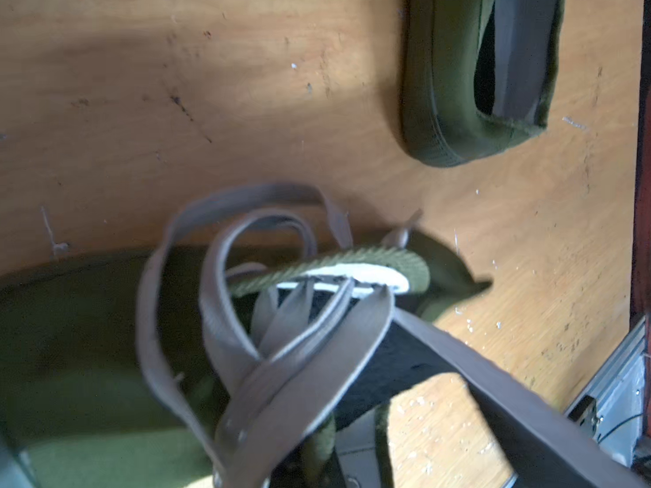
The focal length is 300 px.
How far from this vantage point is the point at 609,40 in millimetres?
399

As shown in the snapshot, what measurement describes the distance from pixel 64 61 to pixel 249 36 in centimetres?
8.7

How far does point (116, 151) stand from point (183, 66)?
52 mm

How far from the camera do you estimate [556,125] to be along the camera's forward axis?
1.158 ft

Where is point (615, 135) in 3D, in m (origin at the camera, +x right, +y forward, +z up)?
(0.386, 0.444, 0.136)

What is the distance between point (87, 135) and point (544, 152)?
16.07 inches

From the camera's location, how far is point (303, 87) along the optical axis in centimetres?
18.2

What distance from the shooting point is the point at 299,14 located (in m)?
0.175

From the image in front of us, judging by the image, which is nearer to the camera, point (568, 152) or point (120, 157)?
point (120, 157)

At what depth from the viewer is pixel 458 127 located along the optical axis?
18.9 centimetres

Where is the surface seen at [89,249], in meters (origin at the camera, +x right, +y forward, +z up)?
(-0.111, 0.130, -0.002)

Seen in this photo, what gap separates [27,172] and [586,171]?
54.1cm

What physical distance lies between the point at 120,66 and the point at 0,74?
4.4 centimetres

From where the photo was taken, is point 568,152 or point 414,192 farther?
point 568,152

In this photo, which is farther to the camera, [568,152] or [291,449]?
[568,152]

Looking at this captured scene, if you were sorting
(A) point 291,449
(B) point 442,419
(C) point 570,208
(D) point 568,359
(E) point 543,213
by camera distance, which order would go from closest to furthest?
(A) point 291,449
(B) point 442,419
(E) point 543,213
(C) point 570,208
(D) point 568,359

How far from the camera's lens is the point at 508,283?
1.109 ft

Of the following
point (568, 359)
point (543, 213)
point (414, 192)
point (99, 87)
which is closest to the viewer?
point (99, 87)

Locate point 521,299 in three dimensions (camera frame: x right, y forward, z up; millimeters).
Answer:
(219, 357, -59)

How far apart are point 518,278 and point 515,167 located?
0.114 meters

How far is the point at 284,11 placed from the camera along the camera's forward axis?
17.0cm

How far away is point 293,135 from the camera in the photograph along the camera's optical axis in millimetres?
182

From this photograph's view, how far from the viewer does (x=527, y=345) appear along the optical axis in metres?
0.380
